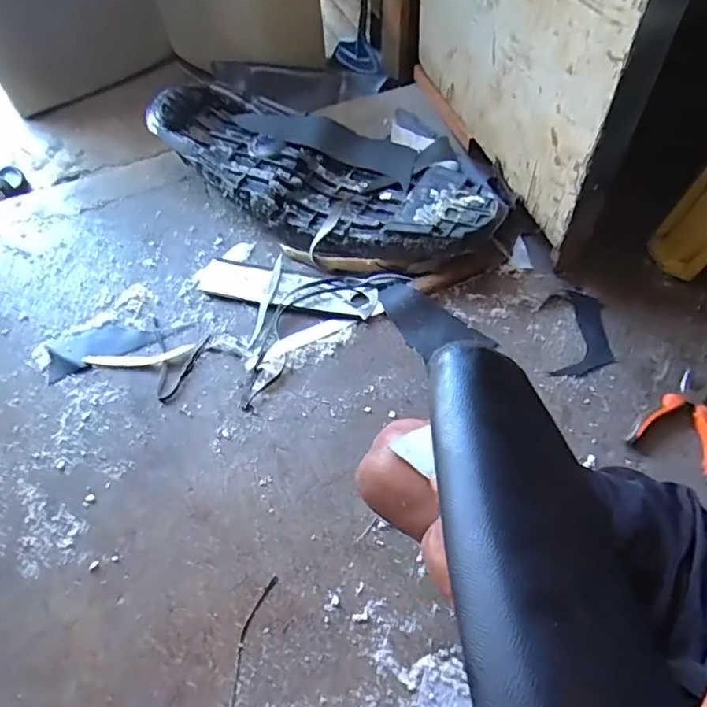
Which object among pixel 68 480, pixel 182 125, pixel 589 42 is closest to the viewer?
pixel 589 42

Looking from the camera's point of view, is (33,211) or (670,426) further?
(33,211)

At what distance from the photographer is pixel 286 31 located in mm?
1243

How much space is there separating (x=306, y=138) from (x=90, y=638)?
83.4 cm

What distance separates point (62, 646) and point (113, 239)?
669 mm

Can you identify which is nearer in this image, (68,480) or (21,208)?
(68,480)

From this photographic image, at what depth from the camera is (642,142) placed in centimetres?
89.1

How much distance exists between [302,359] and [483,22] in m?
0.581

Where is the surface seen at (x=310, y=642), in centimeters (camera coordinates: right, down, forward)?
(-5.2, 34.6, 61.3)

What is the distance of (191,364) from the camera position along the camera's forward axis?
81.7 cm

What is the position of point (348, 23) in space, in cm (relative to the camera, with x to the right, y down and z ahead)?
(-1.4, -81.7, 132.0)

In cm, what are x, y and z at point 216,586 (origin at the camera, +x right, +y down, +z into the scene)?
(-17.5, 29.5, 64.7)

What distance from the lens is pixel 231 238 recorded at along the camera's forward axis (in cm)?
94.6

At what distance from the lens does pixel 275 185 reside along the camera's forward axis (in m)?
0.905

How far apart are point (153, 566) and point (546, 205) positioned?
0.766 metres

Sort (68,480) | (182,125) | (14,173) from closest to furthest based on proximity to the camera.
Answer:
(68,480)
(182,125)
(14,173)

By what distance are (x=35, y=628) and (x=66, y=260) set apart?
0.613 meters

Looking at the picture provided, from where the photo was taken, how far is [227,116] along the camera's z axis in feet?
3.337

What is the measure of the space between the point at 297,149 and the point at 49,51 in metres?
0.826

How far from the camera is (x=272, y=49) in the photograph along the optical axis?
1.297 meters

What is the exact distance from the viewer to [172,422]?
766mm

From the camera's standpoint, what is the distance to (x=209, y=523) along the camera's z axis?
689 millimetres

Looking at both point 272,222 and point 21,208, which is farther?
point 21,208
